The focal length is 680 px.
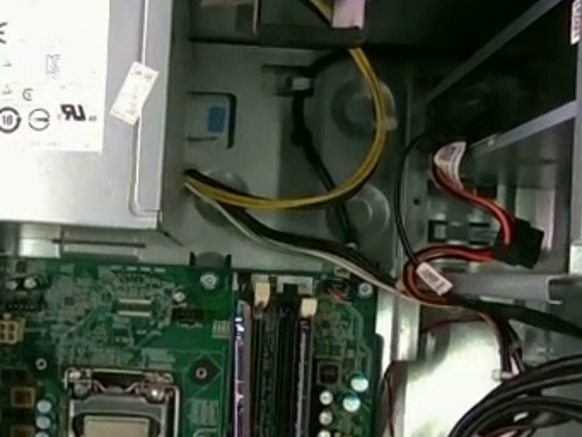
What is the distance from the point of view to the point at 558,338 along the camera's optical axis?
0.280m

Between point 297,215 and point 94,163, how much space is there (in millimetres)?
165

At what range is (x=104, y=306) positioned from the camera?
0.305m

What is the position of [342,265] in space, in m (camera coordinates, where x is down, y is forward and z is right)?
(0.022, 0.313, 0.023)

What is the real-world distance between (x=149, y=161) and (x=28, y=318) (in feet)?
0.543

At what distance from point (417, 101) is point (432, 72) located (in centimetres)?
1.5

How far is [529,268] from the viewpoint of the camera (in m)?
0.247

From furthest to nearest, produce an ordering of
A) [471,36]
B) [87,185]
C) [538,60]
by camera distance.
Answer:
[471,36]
[538,60]
[87,185]

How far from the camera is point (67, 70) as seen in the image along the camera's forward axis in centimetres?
17.2

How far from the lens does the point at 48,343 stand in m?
0.300

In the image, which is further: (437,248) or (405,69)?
(405,69)

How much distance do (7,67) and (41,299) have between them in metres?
0.158

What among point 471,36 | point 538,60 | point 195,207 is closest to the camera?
point 538,60

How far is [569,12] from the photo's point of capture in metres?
0.205

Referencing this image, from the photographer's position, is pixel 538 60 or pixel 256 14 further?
pixel 538 60

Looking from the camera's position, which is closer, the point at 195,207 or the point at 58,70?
the point at 58,70

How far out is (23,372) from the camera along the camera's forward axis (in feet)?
0.977

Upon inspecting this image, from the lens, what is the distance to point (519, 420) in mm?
268

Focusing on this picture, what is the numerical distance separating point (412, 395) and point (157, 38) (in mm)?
225

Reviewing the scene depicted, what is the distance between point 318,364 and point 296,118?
0.381ft

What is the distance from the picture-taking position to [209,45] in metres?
0.331

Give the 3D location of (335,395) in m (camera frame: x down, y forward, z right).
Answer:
(0.081, 0.311, 0.020)

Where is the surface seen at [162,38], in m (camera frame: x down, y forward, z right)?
(-0.046, 0.176, -0.033)
